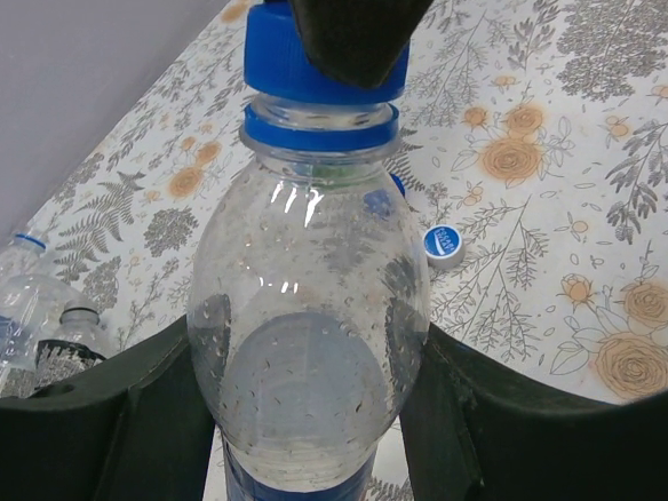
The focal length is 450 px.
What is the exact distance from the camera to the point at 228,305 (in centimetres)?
9.3

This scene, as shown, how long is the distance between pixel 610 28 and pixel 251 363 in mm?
447

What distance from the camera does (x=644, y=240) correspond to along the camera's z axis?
297 millimetres

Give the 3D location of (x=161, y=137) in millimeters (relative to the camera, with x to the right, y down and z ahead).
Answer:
(-203, -133, 520)

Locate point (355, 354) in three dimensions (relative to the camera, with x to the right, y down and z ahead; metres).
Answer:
(0.004, 0.022, 0.095)

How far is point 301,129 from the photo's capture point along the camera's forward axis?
80mm

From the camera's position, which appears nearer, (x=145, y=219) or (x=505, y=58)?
(x=505, y=58)

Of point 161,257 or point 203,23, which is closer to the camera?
point 161,257

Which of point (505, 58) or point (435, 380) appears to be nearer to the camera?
point (435, 380)

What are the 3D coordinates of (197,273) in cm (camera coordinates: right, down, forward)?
(-3.2, 0.5, 10.3)

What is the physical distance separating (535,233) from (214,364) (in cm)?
28.2

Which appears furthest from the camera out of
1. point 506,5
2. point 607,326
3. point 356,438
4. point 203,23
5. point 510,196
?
point 203,23

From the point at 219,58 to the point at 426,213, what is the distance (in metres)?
0.371

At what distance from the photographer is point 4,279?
0.391 meters

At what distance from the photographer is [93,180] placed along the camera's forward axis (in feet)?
1.713

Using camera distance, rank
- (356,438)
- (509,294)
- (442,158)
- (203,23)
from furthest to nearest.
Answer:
(203,23)
(442,158)
(509,294)
(356,438)

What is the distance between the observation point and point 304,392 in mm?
95

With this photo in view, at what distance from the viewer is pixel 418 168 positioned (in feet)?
1.250

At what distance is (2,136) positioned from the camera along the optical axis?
0.484 m

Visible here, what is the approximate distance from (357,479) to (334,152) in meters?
0.092

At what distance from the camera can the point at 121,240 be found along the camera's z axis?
45.3cm

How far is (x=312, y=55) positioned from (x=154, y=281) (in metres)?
0.385

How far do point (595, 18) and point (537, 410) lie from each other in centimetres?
45.6
